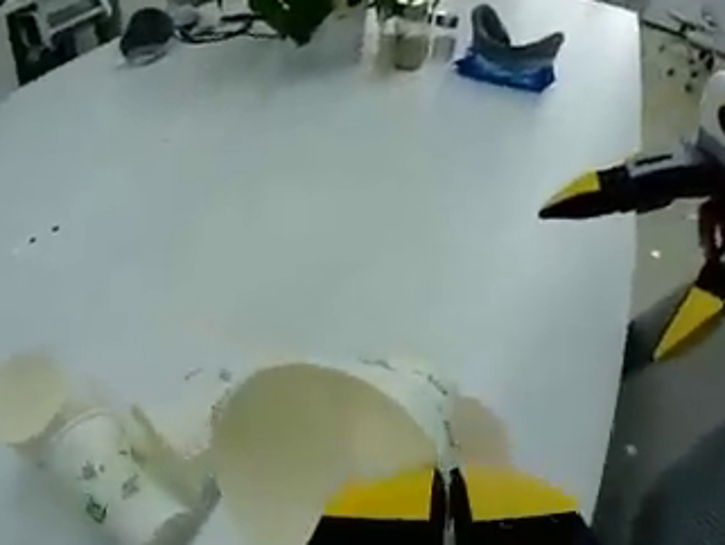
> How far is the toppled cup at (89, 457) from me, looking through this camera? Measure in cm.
Its depth is about 24.2 centimeters.
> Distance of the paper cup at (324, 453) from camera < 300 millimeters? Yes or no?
yes
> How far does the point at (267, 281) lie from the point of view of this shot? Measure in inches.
16.9 inches from the camera.
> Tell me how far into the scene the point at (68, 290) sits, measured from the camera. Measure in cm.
Looks like 41.8 centimeters.
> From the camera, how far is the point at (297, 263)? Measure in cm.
The depth is 44.8 centimeters.
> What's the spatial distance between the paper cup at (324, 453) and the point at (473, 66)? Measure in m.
Just about 0.780 meters.
